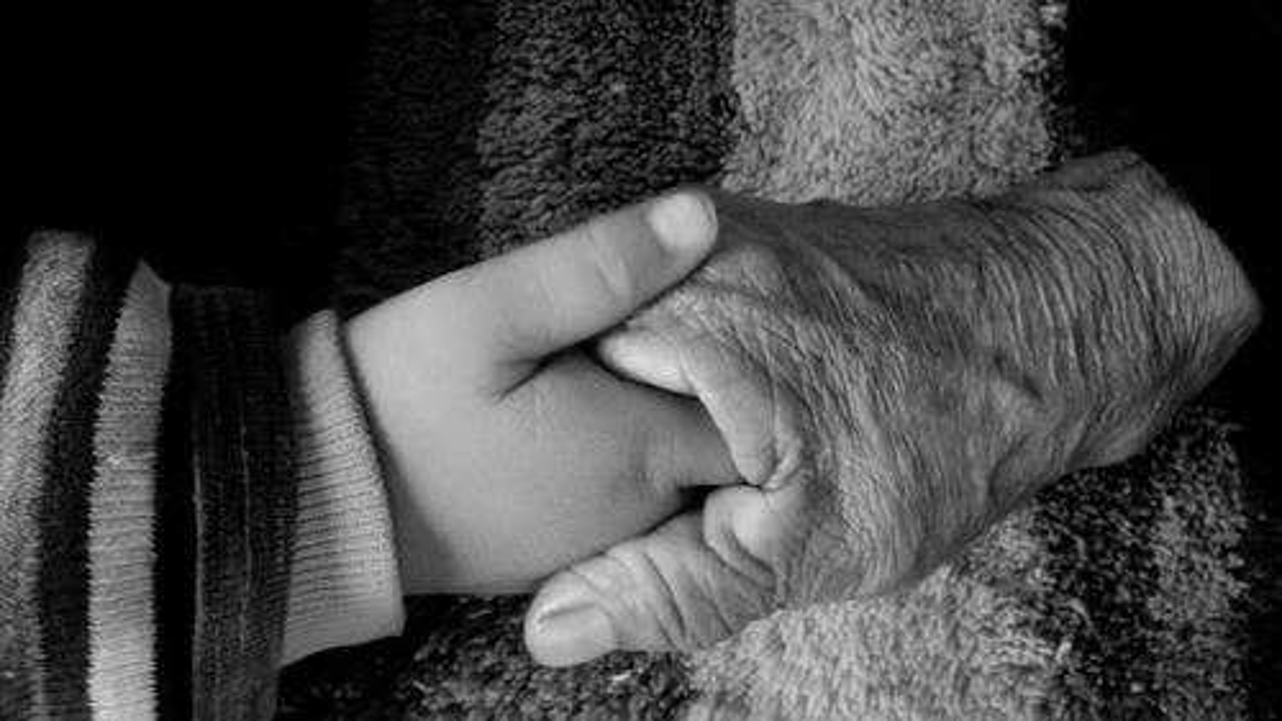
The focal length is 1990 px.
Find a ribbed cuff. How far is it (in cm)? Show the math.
Pixel: (337, 504)
Endpoints: (319, 314), (347, 645)
Apparent size = sqrt((347 - 319)**2 + (645 - 314)**2) = 332 px
Actual size ~ 6.2 cm
Distance = focal length * actual size / apparent size = 1990 * 6.2 / 332 = 37.2 cm
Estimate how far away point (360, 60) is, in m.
0.50
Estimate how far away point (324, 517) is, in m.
0.36
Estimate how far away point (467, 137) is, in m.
0.50
